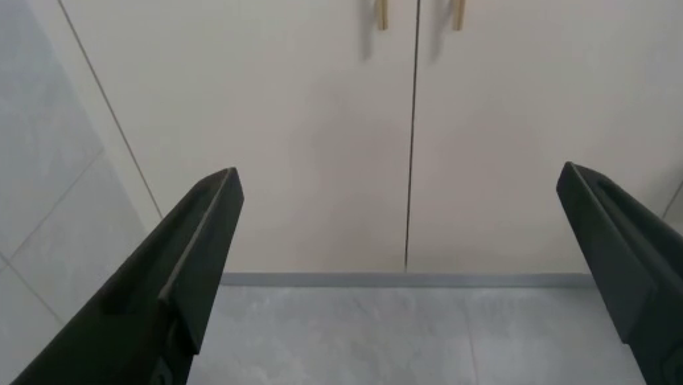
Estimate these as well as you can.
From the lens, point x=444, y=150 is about 621 mm away.
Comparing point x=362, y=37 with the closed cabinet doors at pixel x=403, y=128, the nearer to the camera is point x=362, y=37.
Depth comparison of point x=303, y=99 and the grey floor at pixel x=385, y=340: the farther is the grey floor at pixel x=385, y=340.
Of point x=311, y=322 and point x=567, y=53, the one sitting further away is point x=311, y=322.
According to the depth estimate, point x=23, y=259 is 486 mm from the camera.
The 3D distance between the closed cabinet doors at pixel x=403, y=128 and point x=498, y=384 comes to 514 mm.
